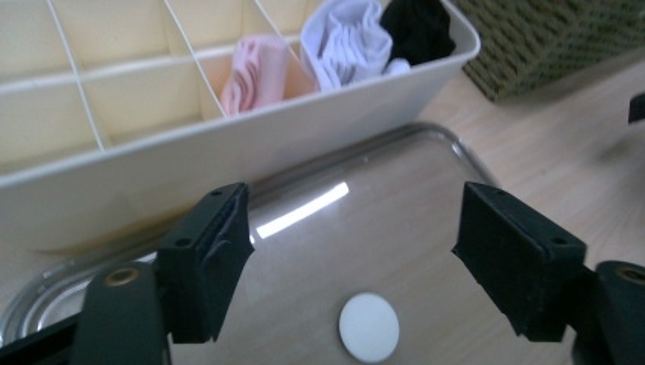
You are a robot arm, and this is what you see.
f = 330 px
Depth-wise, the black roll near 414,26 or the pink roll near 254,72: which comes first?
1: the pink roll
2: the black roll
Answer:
1
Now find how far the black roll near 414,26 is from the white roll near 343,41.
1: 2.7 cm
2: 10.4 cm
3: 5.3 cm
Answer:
3
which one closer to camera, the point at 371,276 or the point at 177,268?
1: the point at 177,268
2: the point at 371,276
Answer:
1
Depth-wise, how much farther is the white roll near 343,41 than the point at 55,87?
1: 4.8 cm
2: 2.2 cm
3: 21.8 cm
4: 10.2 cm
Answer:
1
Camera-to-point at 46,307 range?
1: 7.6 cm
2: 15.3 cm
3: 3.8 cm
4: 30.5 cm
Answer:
2
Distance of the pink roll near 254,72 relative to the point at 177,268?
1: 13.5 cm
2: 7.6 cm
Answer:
1
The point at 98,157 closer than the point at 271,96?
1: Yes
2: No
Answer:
1
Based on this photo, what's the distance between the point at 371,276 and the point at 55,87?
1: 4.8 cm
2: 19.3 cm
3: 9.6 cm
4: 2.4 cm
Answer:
2
